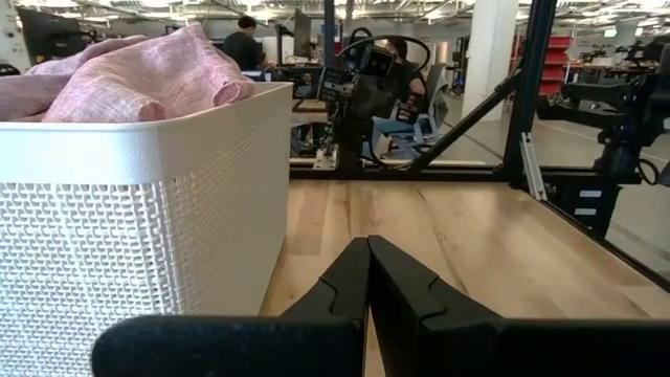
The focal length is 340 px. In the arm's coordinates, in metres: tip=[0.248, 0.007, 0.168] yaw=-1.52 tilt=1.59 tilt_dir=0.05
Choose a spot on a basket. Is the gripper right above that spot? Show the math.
Basket: pixel (142, 203)
Going straight down, the gripper lands: below the picture
Offset right in the picture ≈ -0.096 m
Offset up in the picture ≈ 0.042 m
Picture right, in the arm's axes = (cos(yaw), sin(yaw)) = (cos(-1.52), sin(-1.52)) = (0.051, -0.999)
Picture up, in the arm's axes = (-sin(yaw), cos(yaw)) = (0.999, 0.051)
Move = offset right × picture right + offset up × picture up = -0.096 × (0.051, -0.999) + 0.042 × (0.999, 0.051) = (0.037, 0.098) m
Target = tip + move = (0.248, 0.007) + (0.037, 0.098) = (0.285, 0.105) m
Length of the move = √(0.037² + 0.098²) = 0.105 m
Lined up (within 0.02 m)? 0.105 ≥ 0.02, so no
